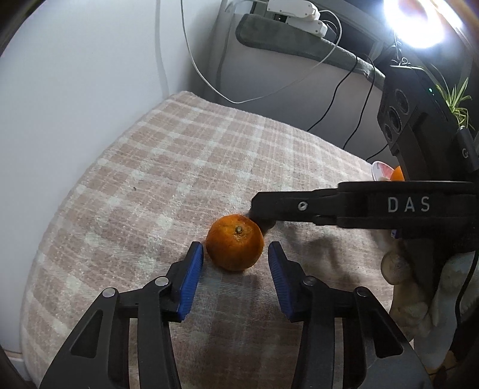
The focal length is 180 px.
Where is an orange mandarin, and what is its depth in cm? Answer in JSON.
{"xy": [235, 244], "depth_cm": 10.9}
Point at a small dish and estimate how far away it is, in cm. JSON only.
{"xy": [382, 172], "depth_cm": 24.7}
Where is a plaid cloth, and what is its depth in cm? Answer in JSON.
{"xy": [168, 167], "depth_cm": 17.3}
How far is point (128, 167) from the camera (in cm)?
16.1
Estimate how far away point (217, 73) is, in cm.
38.0
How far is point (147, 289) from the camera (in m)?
0.071
